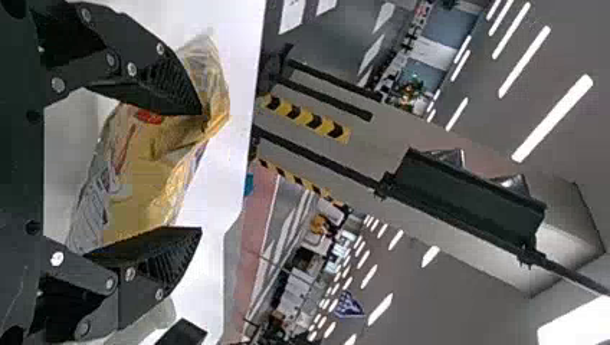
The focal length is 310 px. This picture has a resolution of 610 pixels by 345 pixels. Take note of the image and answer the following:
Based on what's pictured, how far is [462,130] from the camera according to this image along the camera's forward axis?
704.9cm

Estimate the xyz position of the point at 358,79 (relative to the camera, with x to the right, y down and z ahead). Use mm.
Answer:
(1267, -2159, 7352)

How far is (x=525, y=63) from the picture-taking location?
16.960 feet

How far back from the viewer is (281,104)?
2.539 metres

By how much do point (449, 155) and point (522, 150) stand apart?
2.791 meters

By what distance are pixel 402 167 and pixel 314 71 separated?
1423 millimetres

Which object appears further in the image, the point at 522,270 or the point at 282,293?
the point at 282,293

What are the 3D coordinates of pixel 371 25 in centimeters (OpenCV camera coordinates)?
(123.4, -270.9, 574.9)

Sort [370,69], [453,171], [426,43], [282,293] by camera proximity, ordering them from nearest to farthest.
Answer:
[453,171] → [370,69] → [282,293] → [426,43]

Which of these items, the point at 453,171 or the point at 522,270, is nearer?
the point at 453,171

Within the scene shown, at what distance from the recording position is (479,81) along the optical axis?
766.3 cm

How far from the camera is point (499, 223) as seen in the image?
154.8 centimetres

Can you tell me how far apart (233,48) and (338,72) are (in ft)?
15.382

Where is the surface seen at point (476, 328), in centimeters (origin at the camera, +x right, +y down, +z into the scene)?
(172.6, 158.6, 310.6)

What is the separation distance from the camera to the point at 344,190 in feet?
8.907

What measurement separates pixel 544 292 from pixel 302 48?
2.916 meters

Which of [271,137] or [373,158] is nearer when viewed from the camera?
[271,137]

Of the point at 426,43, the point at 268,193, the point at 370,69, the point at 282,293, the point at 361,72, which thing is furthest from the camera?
the point at 426,43

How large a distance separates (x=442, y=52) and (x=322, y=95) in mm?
12768

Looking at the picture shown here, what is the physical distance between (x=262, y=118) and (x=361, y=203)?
3.710 feet

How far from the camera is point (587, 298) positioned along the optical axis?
2.041 metres

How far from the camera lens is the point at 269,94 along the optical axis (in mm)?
2581

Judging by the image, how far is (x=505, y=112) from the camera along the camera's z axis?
5.015 m
